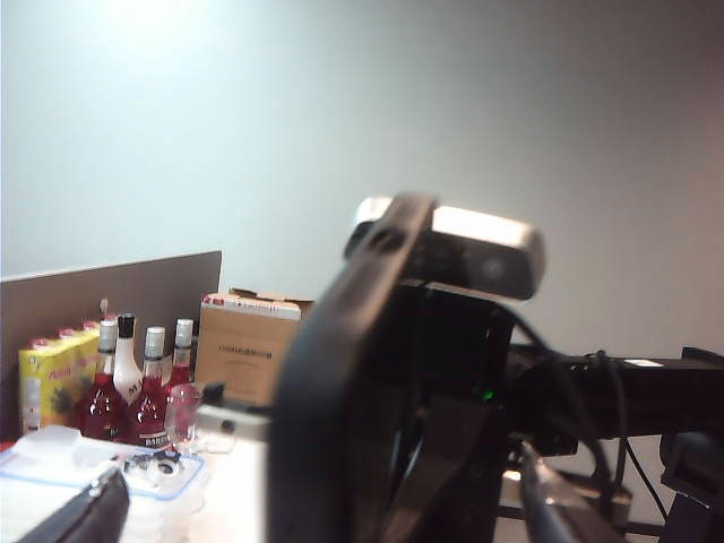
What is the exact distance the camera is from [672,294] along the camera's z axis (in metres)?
1.923

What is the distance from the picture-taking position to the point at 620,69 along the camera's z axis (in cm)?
182.1

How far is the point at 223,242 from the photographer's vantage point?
6.802 ft

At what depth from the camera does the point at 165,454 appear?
77.5 cm

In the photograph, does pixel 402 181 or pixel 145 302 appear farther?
pixel 402 181

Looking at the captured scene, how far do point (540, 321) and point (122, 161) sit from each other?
176.3 cm

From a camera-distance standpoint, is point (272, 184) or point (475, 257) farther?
point (272, 184)

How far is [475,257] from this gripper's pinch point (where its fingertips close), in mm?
113

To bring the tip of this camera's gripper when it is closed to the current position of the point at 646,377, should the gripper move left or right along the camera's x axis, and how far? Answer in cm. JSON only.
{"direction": "right", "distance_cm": 19.1}

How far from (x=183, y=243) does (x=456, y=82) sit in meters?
1.241

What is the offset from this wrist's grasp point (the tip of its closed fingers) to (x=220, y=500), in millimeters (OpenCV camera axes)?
(-259, 365, 818)

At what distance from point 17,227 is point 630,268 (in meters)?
2.452

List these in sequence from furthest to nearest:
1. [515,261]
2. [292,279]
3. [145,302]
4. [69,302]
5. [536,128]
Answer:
[292,279] → [536,128] → [145,302] → [69,302] → [515,261]

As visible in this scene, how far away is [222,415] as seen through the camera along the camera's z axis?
20.0 centimetres

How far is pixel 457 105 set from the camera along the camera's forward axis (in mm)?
1896

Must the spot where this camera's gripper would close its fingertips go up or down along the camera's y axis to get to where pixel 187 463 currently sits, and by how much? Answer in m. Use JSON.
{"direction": "down", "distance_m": 0.252}

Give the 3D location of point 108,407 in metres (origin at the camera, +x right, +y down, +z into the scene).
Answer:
(-0.472, 0.242, 0.924)

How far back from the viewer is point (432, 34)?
1867 mm

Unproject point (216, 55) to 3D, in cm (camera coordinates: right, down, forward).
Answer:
(-57.8, -80.8, 192.4)

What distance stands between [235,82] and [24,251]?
1155 mm

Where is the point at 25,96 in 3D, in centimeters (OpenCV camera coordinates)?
(-136.4, -69.4, 202.6)

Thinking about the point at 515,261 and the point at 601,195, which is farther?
the point at 601,195

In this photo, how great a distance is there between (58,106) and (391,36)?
132.8cm

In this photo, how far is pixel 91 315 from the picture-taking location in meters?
1.117

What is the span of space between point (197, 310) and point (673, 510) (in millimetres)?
1539

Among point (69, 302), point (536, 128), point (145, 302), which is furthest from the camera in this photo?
point (536, 128)

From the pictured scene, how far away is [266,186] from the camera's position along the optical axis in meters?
2.018
